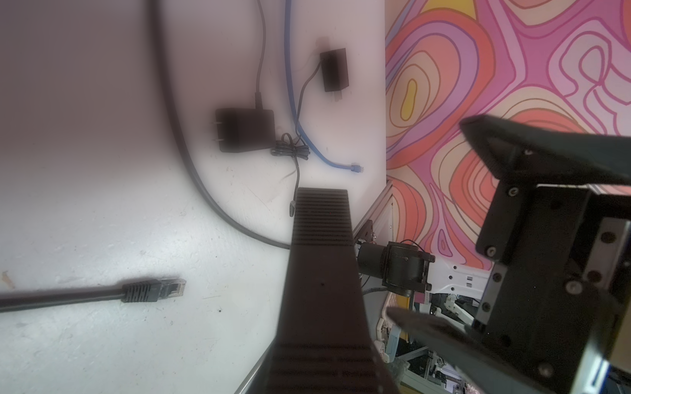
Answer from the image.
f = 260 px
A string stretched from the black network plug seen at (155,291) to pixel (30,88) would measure 13 cm.
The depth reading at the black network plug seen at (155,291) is 19 cm.
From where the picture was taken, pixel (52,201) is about 14 cm away.
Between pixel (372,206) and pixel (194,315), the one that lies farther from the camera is pixel (372,206).
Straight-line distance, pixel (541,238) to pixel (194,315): 27 cm.
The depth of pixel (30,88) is 13 cm.
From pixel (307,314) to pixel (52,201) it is 16 cm.
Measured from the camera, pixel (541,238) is 15 cm away.
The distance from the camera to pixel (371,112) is 56 cm.
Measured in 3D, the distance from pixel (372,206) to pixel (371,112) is 21 cm.
